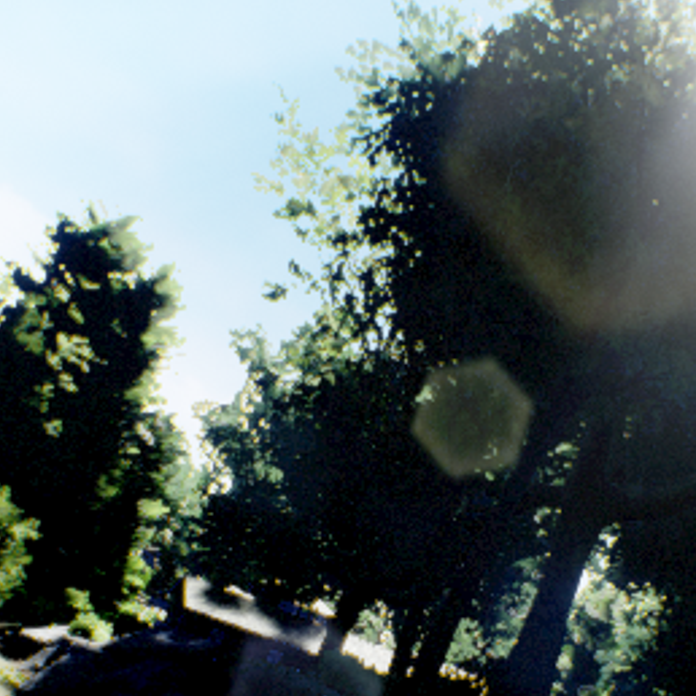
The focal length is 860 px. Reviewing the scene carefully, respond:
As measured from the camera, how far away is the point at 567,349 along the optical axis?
20.1 m

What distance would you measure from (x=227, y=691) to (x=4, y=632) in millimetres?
16375

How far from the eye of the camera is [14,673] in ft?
85.7

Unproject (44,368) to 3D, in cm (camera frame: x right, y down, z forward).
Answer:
(-1661, 128, 4930)

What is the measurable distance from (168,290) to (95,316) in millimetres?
4642

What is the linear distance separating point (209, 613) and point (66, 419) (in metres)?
20.7

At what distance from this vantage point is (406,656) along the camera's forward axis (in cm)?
3254

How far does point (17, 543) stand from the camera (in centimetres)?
2422

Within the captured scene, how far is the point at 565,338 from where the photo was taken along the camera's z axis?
20.7 meters

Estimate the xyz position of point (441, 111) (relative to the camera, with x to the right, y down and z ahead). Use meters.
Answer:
(3.12, -7.55, 30.66)

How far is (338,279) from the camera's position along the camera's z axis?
3331 centimetres

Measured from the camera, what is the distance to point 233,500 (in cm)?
6656

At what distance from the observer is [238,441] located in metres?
63.0

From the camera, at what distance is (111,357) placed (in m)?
54.4

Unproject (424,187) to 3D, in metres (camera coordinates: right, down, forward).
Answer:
(2.41, -4.80, 28.26)

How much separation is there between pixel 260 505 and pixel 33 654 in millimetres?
31882

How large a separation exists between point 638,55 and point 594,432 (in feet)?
48.8

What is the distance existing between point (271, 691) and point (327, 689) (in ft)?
8.40
